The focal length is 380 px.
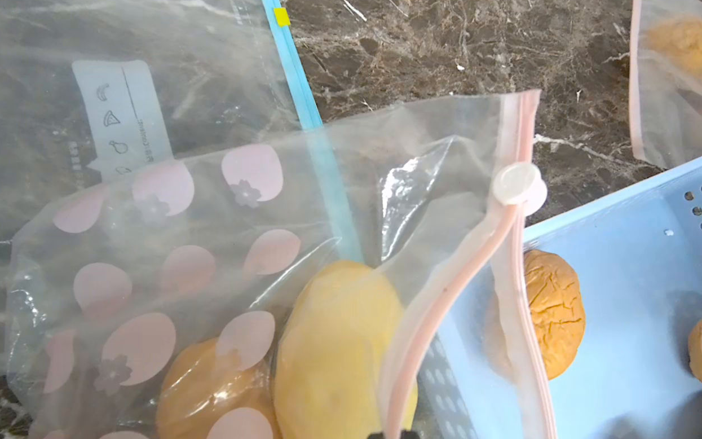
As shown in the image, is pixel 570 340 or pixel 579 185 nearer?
pixel 570 340

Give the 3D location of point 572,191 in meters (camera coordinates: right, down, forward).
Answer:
(0.203, -0.024, 0.327)

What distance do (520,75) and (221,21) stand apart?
26.6 cm

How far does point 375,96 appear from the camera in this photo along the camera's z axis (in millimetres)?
310

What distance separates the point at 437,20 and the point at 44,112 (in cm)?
30.5

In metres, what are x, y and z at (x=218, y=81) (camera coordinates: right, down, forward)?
(-0.089, -0.089, 0.279)

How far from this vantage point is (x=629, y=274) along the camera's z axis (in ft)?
1.004

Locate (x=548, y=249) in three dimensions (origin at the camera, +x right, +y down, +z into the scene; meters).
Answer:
(0.163, 0.023, 0.295)

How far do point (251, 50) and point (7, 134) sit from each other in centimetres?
15.0

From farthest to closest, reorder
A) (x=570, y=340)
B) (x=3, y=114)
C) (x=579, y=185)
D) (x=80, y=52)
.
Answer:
(x=579, y=185)
(x=80, y=52)
(x=3, y=114)
(x=570, y=340)

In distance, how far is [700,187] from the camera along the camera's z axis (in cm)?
31.9

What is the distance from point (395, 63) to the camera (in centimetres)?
32.6

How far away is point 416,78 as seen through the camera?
1.070 feet

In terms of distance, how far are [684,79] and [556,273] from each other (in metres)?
0.294

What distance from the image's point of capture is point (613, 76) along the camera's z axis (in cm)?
39.7

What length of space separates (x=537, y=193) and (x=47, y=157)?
0.860 ft

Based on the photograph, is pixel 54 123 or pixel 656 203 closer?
pixel 54 123

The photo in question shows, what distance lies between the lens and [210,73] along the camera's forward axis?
0.279 m

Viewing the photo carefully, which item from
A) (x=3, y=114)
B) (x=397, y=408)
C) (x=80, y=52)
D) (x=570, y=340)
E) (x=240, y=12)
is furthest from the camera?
(x=240, y=12)

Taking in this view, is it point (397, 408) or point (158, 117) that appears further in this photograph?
point (158, 117)

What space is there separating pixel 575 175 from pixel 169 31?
1.138 feet

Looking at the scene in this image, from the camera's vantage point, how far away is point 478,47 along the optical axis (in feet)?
1.177

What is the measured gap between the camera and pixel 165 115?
0.859 feet
